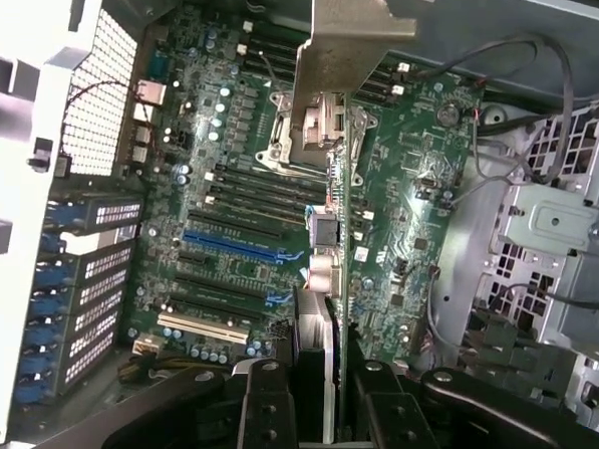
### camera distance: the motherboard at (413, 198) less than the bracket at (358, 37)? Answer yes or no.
no

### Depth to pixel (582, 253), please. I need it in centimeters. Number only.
31.1

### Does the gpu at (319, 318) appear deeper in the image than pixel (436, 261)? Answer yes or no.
no

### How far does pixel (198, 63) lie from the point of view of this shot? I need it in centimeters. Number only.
36.1

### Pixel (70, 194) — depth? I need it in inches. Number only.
10.3

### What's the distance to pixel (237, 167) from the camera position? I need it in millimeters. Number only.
369

